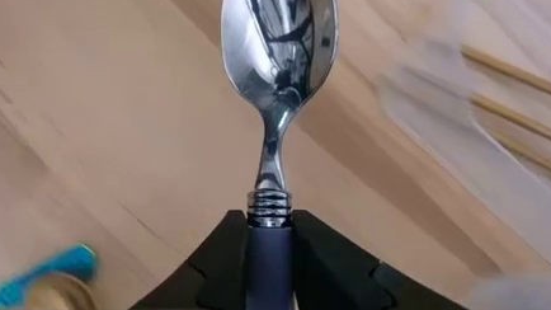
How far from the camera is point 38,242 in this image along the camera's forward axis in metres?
0.20

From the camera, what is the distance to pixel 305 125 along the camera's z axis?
23.7 cm

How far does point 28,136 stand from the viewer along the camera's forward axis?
201 mm

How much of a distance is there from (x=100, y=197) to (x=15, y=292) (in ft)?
0.20

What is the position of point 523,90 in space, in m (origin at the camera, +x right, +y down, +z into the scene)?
(0.153, -0.040, 0.271)

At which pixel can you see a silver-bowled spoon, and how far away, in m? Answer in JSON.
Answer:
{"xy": [276, 12], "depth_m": 0.104}

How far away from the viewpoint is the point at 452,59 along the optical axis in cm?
26.3

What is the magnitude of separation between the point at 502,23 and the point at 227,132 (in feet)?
0.63

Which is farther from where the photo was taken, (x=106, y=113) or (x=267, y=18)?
(x=106, y=113)

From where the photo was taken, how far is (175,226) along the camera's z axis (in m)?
0.21

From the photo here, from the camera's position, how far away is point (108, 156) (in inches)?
8.23

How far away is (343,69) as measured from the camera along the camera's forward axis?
24.8 centimetres

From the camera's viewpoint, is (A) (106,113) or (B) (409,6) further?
(B) (409,6)

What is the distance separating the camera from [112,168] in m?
0.21

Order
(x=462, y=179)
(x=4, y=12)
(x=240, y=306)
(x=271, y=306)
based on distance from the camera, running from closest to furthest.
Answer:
(x=240, y=306)
(x=271, y=306)
(x=4, y=12)
(x=462, y=179)

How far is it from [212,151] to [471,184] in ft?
0.51

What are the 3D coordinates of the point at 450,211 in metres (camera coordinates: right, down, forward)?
(0.101, 0.033, 0.251)

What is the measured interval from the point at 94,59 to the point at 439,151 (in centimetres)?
20.4
